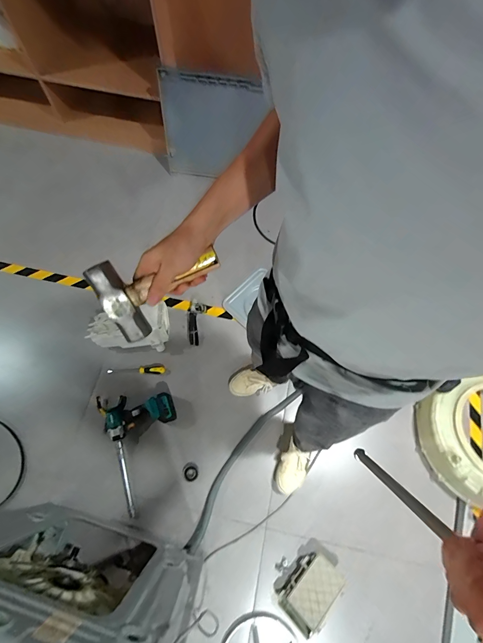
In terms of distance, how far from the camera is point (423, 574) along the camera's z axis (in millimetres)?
1115

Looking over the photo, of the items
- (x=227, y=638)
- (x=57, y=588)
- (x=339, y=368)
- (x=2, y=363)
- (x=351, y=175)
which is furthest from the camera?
(x=2, y=363)

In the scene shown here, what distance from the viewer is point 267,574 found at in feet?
3.600

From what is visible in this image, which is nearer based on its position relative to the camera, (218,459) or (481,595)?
(481,595)

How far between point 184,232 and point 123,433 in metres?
1.039

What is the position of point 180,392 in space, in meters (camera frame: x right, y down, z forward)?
(-0.252, 0.296, 1.312)

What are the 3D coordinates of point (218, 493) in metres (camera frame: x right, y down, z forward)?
(-0.086, 0.635, 1.167)

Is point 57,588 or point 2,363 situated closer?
point 57,588

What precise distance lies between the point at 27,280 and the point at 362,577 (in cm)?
181.3

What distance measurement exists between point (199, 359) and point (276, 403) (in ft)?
1.221

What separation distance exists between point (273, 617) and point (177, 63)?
207.4 centimetres

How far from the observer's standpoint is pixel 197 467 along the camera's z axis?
3.974ft

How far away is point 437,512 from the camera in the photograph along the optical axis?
1223mm

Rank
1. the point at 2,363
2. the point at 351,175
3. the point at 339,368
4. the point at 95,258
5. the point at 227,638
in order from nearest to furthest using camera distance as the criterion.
the point at 351,175 → the point at 339,368 → the point at 227,638 → the point at 2,363 → the point at 95,258

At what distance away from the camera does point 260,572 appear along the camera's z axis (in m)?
1.098

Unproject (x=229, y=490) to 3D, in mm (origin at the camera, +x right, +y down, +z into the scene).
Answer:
(-46, 629, 1178)

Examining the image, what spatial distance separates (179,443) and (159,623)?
0.643m

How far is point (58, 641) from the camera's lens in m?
0.487

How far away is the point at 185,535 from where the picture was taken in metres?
1.100

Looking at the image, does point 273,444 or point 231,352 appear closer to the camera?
point 273,444

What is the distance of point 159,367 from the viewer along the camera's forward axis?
1.329m

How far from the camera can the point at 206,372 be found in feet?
4.427

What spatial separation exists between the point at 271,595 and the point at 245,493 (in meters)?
0.317
